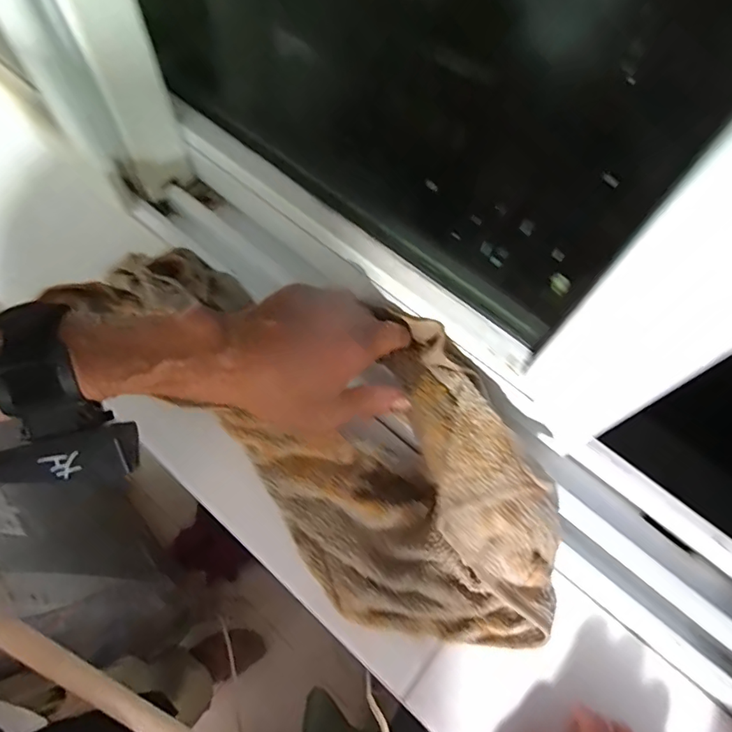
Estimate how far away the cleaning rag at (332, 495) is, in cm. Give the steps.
Edges: (174, 248), (546, 640)
Actual size: about 36.2 cm
Size in pixels = sqrt((546 - 174)^2 + (640 - 248)^2) = 540 px
Focal length: about 490 px
Depth = focal length * actual size / size in pixels = 490 * 36.2 / 540 = 32.8 cm
